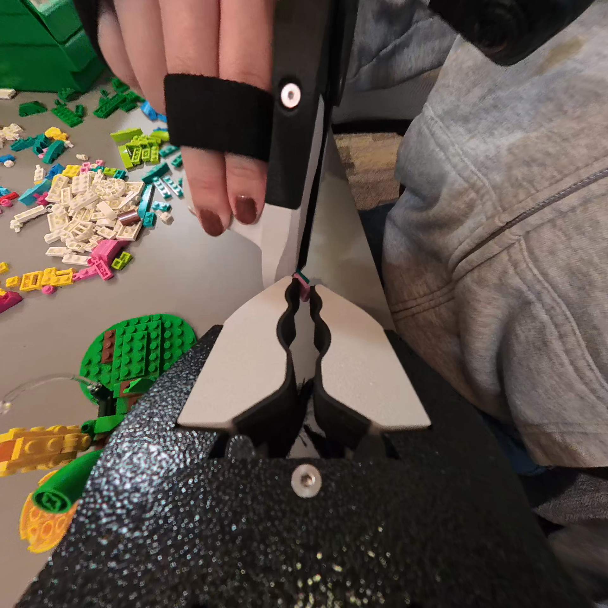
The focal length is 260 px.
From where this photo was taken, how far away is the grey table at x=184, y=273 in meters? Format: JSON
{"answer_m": 0.217}
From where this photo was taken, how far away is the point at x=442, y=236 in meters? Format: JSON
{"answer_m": 0.187}
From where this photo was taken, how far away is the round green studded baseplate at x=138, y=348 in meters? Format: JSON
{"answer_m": 0.176}
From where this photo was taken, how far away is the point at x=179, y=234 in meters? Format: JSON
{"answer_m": 0.236}
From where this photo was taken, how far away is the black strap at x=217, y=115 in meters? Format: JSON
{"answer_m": 0.088}
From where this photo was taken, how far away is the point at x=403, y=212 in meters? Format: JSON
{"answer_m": 0.254}
